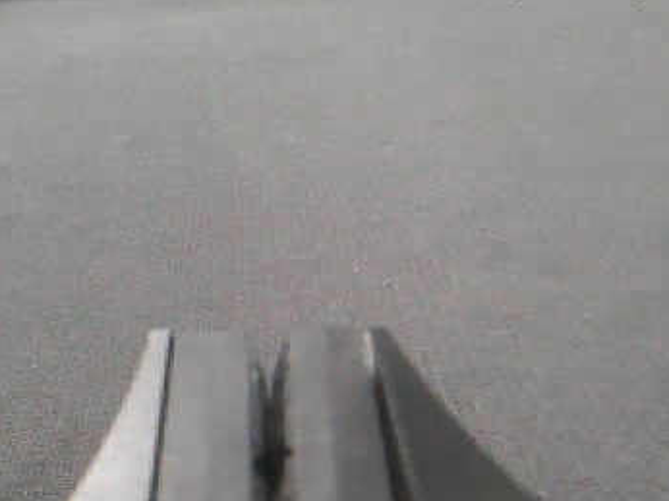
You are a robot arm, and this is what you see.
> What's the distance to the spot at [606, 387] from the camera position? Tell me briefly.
The spot at [606, 387] sits 34.9 cm from the camera.
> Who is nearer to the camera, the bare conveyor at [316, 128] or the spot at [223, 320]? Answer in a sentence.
Out of the bare conveyor at [316, 128] and the spot at [223, 320], closest to the camera is the spot at [223, 320].
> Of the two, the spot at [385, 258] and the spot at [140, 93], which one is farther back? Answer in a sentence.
Of the spot at [385, 258] and the spot at [140, 93], the one sitting further away is the spot at [140, 93].
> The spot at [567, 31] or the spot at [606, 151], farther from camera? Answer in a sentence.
Comparing the spot at [567, 31] with the spot at [606, 151], the object at greater depth is the spot at [567, 31].
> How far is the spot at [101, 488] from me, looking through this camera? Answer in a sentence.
The picture puts the spot at [101, 488] at a depth of 8.8 cm.
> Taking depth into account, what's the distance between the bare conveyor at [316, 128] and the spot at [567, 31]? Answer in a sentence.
distance from the bare conveyor at [316, 128] to the spot at [567, 31] is roughly 23.5 cm
